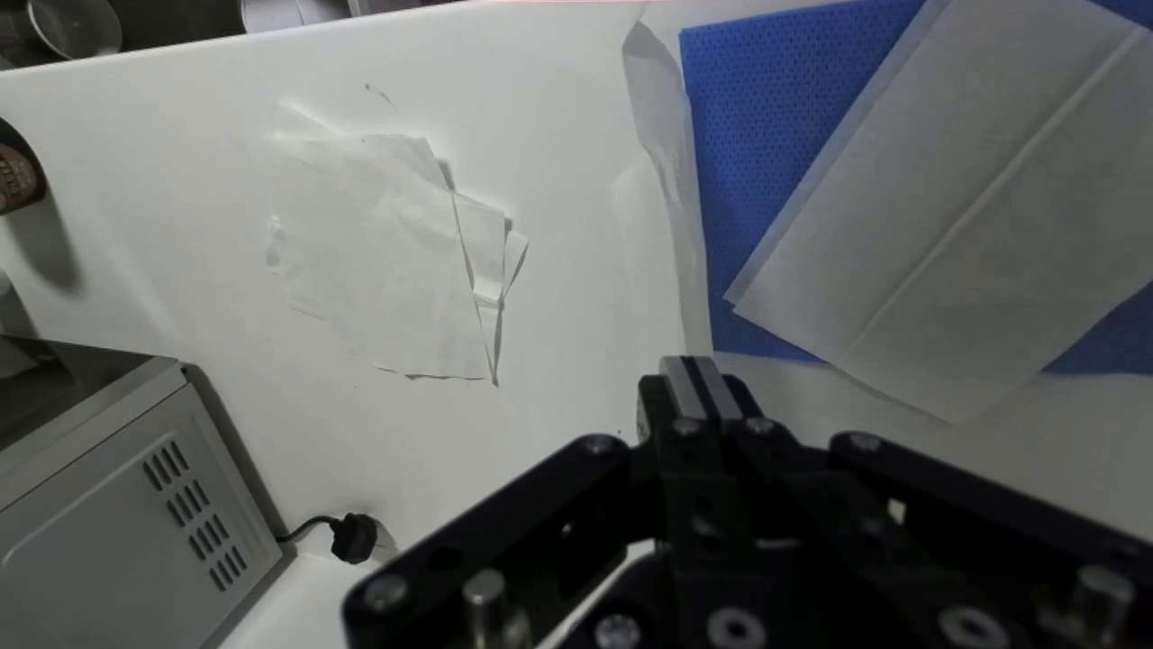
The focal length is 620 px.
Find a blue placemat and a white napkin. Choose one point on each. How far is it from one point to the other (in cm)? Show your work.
Blue placemat: at (778, 66), depth: about 29.5 cm
White napkin: at (958, 253), depth: about 30.7 cm
Offset in the image plane: about 12.9 cm
Depth offset = 30.7 - 29.5 = 1.2 cm
Distance = sqrt(offset in the image plane^2 + depth offset^2) = sqrt(12.9^2 + 1.2^2) = 13.0 cm
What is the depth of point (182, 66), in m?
0.441
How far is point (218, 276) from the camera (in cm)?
54.7
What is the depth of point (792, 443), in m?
0.123
